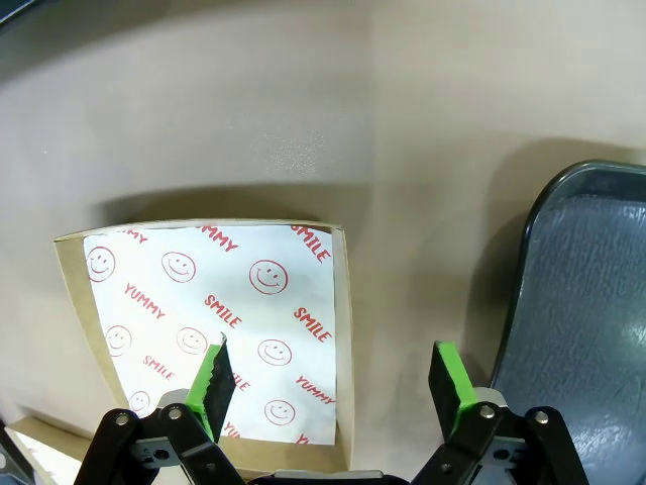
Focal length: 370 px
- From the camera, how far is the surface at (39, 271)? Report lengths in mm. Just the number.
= 175
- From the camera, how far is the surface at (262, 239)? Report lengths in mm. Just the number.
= 153
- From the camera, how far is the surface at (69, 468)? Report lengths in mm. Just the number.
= 248
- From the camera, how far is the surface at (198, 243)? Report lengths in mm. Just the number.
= 155
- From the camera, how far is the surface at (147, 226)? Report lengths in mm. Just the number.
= 146
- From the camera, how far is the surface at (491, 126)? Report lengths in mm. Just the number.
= 130
